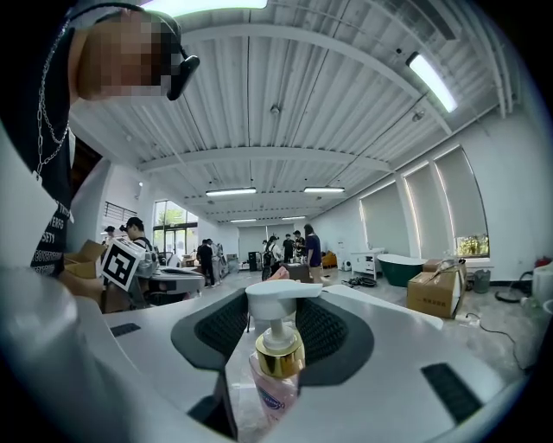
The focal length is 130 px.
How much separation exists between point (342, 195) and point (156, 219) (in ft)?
28.792

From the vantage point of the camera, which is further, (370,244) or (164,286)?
(370,244)

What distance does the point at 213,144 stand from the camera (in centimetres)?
177.9

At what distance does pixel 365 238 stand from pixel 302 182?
9.166 feet

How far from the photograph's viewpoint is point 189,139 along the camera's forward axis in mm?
1564

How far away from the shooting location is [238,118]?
4.617 ft

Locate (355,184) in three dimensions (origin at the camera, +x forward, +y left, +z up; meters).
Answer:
(3.771, -2.609, 1.248)

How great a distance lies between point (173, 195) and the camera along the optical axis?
9.187 ft

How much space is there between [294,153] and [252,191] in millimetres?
1300

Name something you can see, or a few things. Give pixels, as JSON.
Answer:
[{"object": "clear pink pump bottle", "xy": [272, 385]}]

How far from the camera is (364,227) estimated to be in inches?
153.65

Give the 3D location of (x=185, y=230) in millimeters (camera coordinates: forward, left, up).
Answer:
(5682, 4473, -379)

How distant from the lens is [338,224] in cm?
528.7

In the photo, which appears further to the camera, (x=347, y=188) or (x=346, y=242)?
(x=346, y=242)

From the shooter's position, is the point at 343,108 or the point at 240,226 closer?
the point at 343,108

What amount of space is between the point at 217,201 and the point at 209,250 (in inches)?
62.41

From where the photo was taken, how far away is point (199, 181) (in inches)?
108.49

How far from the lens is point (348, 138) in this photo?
1866 mm
